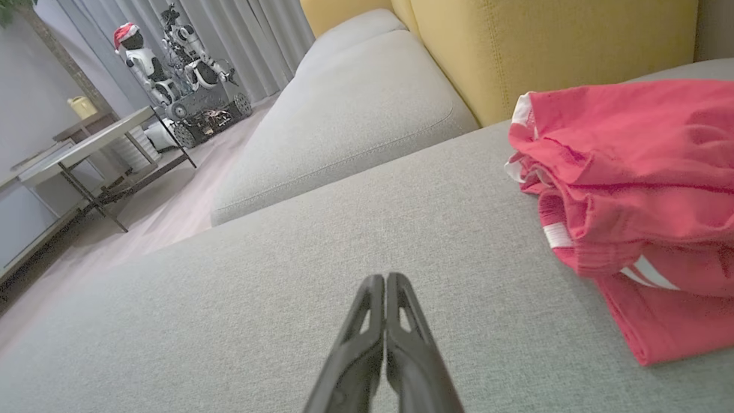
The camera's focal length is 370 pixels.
<question>What's the camera's distance to pixel (239, 111)?</question>
<answer>132.9 inches</answer>
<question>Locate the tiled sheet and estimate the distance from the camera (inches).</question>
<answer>not in view</answer>
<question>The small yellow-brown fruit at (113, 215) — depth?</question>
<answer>small yellow-brown fruit not found</answer>
<question>How far is the red garment at (689, 189) from where the picture was taken?</question>
<answer>6.0 inches</answer>
